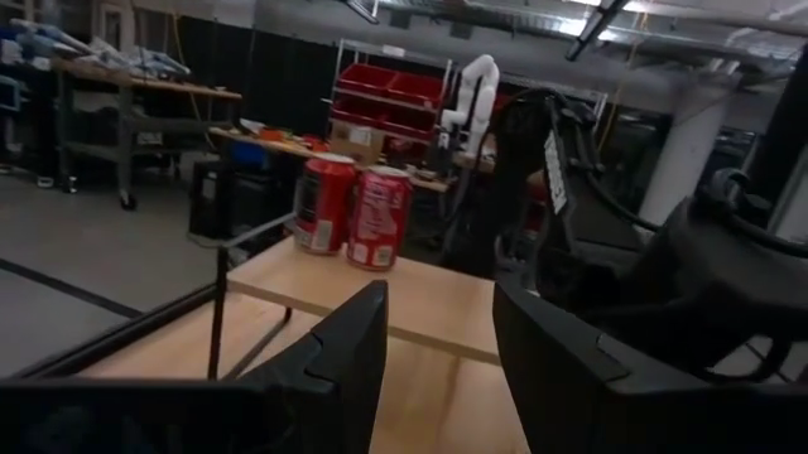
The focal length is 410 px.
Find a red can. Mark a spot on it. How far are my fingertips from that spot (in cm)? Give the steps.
Where the fingertips would meet: pixel (444, 302), depth ~ 11.0 cm
Red can: pixel (385, 187), depth ~ 47.7 cm
Forward = object depth - fingertip depth = 47.7 - 11.0 = 36.7 cm
Right of the fingertips ~ -3.5 cm
Down from the fingertips ~ -7.0 cm
Total distance = sqrt(forward**2 + right**2 + down**2) = sqrt(36.7**2 + (-3.5)**2 + (-7.0)**2) = 37.5 cm
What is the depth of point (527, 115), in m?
0.44
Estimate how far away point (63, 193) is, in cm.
320.2
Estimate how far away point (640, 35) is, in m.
4.10
